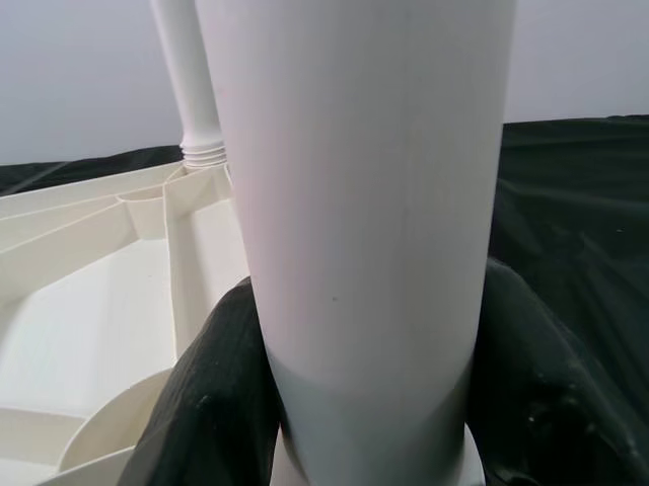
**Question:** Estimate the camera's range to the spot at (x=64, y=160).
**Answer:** 57.1 centimeters, roughly.

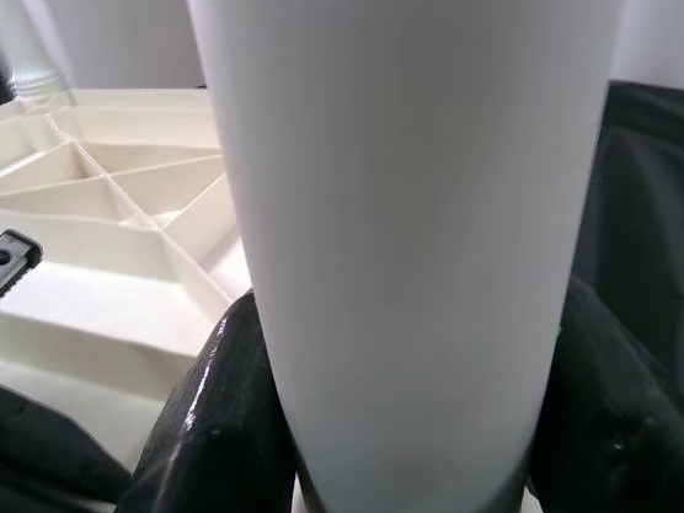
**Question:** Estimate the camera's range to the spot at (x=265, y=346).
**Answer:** 6.4 centimeters, roughly.

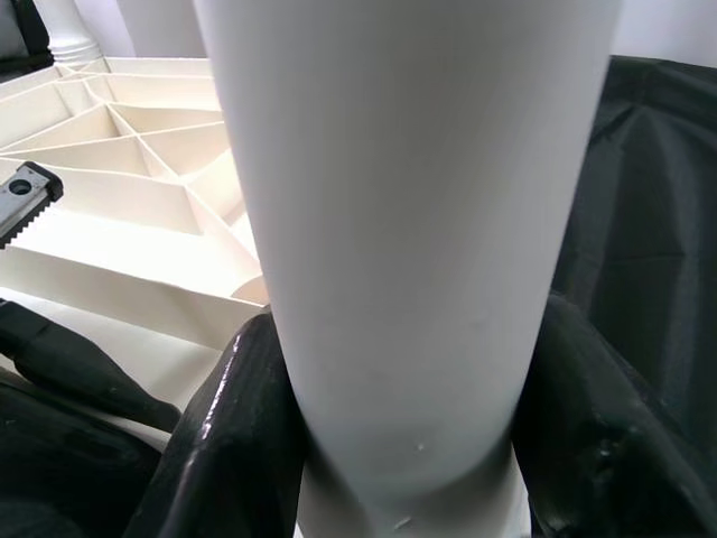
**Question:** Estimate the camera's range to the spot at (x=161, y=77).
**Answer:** 43.3 centimeters, roughly.

